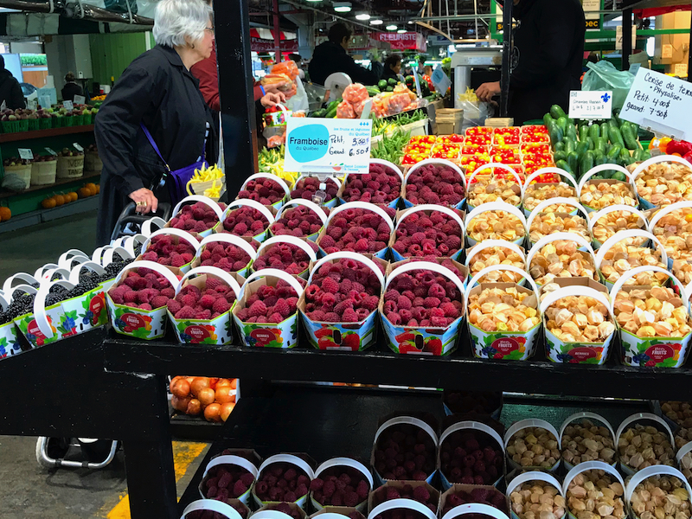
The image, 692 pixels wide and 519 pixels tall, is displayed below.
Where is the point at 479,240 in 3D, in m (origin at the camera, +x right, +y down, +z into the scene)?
(0.36, -0.05, 1.72)

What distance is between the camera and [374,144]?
289cm

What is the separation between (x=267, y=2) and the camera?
75.8ft

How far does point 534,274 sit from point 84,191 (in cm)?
893

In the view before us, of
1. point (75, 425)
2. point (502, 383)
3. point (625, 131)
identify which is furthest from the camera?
point (625, 131)

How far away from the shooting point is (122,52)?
17.4 meters

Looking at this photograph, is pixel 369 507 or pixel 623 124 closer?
pixel 369 507

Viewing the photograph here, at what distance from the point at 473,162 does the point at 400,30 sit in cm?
3341

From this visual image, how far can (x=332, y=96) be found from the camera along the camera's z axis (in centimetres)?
613

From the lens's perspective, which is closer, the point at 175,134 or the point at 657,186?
the point at 657,186

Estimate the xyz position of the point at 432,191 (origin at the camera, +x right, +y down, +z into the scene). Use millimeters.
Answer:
(273, -213, 2011)

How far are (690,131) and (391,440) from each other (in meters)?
1.44

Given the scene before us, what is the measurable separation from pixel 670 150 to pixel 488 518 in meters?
1.84

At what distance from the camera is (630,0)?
17.1 feet

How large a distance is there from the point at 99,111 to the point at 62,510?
5.82 feet

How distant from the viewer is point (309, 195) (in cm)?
200

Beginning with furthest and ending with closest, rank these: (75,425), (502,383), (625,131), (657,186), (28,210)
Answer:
(28,210) > (625,131) > (657,186) > (75,425) > (502,383)

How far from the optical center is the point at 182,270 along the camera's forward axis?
5.39 feet

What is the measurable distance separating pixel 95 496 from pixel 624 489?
2.19 metres

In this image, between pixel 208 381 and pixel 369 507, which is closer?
pixel 369 507

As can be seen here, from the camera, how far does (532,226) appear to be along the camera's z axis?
1.75 meters

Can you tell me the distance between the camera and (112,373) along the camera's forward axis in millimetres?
1549

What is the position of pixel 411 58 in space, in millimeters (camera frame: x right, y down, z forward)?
(3318, -10217, 32386)
